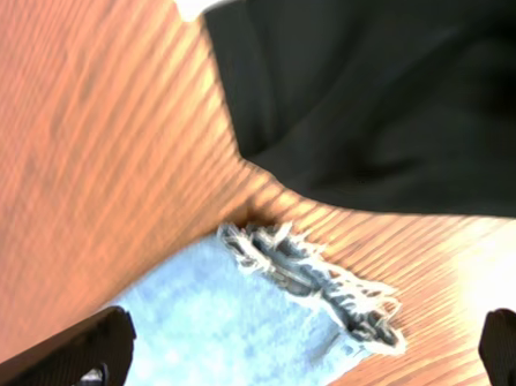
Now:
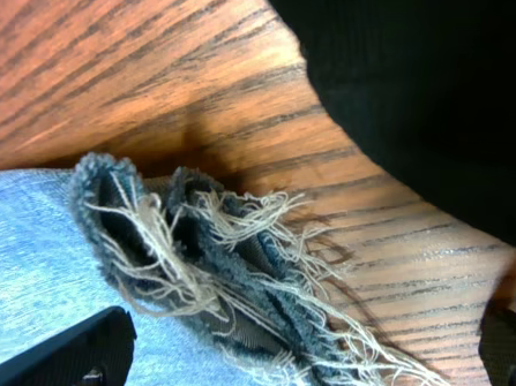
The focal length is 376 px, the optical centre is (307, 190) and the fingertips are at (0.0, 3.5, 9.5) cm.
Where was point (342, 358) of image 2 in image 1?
[342, 290]
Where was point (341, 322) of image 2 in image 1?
[336, 272]
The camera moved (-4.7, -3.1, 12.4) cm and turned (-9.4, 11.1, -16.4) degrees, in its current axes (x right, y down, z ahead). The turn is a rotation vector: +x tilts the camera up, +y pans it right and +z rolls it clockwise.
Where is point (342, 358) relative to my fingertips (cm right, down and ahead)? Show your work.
In image 1: (342, 290)
Lens distortion: small
Corrected for the turn = (342, 290) rotated by (9.4, -11.1, 16.4) degrees = (249, 223)
Disparity in y = 223 − 358 = -135 px
Pixels from centre = 223 − 190 = 33 px
Depth = (focal length × move down − pixels from centre × move ahead) / disparity = (376 × (-3.1) − 33 × 12.4) / (-135) = (-1165.6 − 409.2) / (-135) = -1574.8 / (-135) = 11.7 cm
Right of the camera = (x − centre x) × depth / focal length = (342 − 307) × 11.7 / 376 = 1.1 cm
Down from the camera = (y − centre y) × depth / focal length = (358 − 190) × 11.7 / 376 = 5.2 cm
From the fingertips = (right, down, depth) − fingertips = (1.1, 5.2, 11.7) − (0.0, 3.5, 9.5) = (1.1, 1.7, 2.2) cm
Is that point where the fingertips would close? no
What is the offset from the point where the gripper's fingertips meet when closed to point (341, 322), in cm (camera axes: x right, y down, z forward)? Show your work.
In image 1: (336, 272)
Lens distortion: small
Corrected for the turn = (336, 272) rotated by (9.4, -11.1, 16.4) degrees = (249, 205)
Disparity in y = 205 − 322 = -117 px
Pixels from centre = 205 − 190 = 15 px
Depth = (focal length × move down − pixels from centre × move ahead) / disparity = (376 × (-3.1) − 15 × 12.4) / (-117) = (-1165.6 − 186) / (-117) = -1351.6 / (-117) = 11.6 cm
Right of the camera = (x − centre x) × depth / focal length = (341 − 307) × 11.6 / 376 = 1.0 cm
Down from the camera = (y − centre y) × depth / focal length = (322 − 190) × 11.6 / 376 = 4.1 cm
From the fingertips = (right, down, depth) − fingertips = (1.0, 4.1, 11.6) − (0.0, 3.5, 9.5) = (1.0, 0.6, 2.1) cm
Is that point where the fingertips would close? no
